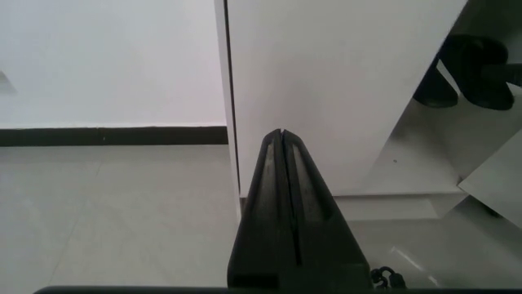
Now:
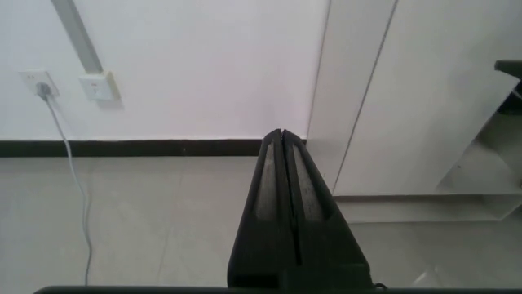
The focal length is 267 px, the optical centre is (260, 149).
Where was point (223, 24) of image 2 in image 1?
out of view
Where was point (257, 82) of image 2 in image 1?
[162, 61]
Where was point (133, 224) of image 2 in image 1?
[31, 224]
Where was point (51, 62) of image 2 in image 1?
out of view
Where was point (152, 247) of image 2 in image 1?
[46, 251]
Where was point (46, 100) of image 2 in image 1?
out of view
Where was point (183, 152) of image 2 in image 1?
[99, 140]
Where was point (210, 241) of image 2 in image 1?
[112, 244]
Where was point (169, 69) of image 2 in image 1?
[51, 44]
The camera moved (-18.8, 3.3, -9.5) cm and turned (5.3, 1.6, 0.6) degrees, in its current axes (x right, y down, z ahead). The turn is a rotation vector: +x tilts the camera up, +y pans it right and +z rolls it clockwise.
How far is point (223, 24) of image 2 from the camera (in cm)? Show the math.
Same point in image 1: out of view, so can't triangulate
Depth ~ 50.8 cm
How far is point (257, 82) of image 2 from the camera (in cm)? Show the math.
Same point in image 1: (162, 61)
Lens distortion: small
Corrected for the turn = (162, 61) rotated by (-5.3, -1.6, -0.6) degrees = (155, 88)
Parallax in x = 155 - 257 = -102 px
Pixels from centre = 155 - 260 = -105 px
Depth = (focal length * move right - pixels from centre * move ahead) / parallax = (267 * (-18.8) - (-105) * (-9.5)) / (-102) = (-5019.6 - 997.5) / (-102) = -6017.1 / (-102) = 59.0 cm
